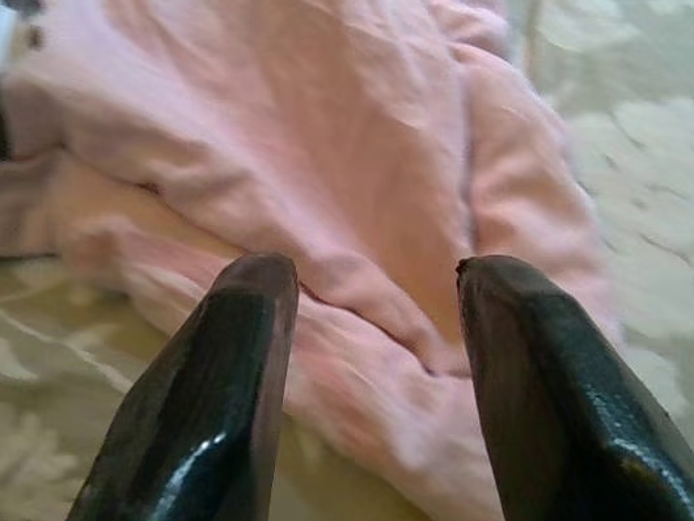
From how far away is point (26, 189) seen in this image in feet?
0.690

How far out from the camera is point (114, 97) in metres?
0.191

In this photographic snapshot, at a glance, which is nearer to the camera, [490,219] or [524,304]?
[524,304]

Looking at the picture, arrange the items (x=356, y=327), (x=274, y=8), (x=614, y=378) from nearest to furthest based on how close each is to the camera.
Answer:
1. (x=614, y=378)
2. (x=356, y=327)
3. (x=274, y=8)

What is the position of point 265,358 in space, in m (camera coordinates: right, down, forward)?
(-0.010, 0.012, 0.065)

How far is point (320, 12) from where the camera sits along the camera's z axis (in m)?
0.214

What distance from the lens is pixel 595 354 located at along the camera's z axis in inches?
2.49

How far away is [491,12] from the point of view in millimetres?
248

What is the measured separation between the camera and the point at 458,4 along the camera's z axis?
0.244 m

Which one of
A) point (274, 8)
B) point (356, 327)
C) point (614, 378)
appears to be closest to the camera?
point (614, 378)

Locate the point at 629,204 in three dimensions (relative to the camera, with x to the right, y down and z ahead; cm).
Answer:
(12.2, -2.4, 22.1)

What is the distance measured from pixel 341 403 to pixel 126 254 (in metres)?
0.098

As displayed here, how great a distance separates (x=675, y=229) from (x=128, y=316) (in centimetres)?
22.9

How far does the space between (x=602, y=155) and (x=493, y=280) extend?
180mm

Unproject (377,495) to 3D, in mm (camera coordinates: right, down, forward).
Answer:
(10, 80, 179)

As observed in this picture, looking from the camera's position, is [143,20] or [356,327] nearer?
[356,327]

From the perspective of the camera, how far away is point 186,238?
0.637 feet

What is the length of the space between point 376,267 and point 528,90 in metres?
0.102

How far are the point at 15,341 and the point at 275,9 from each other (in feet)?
0.584

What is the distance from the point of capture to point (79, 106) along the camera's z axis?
0.620 ft

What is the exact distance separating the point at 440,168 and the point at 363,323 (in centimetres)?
6.5

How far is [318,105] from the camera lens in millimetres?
210

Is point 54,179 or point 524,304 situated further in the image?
point 54,179
